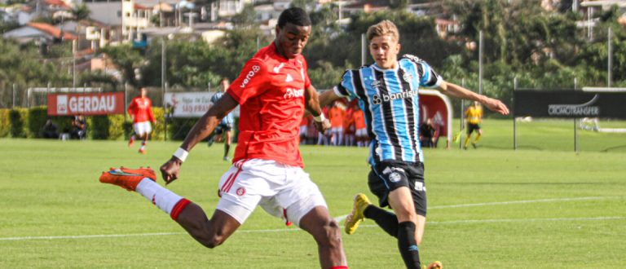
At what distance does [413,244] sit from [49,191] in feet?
37.7

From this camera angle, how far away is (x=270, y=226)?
45.9 ft

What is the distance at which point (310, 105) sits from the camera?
9.12 meters

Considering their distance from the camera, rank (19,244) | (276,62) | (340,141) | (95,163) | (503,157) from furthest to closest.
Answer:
1. (340,141)
2. (503,157)
3. (95,163)
4. (19,244)
5. (276,62)

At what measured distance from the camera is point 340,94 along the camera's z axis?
10.5 meters

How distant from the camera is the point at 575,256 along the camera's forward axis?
11078 millimetres

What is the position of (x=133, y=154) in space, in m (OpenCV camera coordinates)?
(-5.20, 0.58, 34.78)

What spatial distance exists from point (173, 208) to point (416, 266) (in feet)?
6.61

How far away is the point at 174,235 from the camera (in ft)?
42.2

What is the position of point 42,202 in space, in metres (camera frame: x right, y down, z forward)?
(-3.93, 0.99, 17.47)

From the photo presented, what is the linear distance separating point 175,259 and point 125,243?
1474mm

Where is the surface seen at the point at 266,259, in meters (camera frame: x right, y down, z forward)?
(-0.42, 1.14, 10.90)

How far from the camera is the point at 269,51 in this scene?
329 inches

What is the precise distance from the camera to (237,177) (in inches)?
326

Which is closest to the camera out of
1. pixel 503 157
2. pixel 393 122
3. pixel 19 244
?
pixel 393 122

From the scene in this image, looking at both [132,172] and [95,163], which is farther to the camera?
[95,163]

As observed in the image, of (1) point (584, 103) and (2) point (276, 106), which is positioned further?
(1) point (584, 103)

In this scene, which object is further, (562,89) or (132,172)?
(562,89)

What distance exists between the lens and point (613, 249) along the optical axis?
38.1 ft

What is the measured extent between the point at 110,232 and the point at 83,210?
2.94 metres

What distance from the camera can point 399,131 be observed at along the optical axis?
10031 millimetres

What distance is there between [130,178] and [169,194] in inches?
13.2

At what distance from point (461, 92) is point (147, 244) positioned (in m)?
3.67
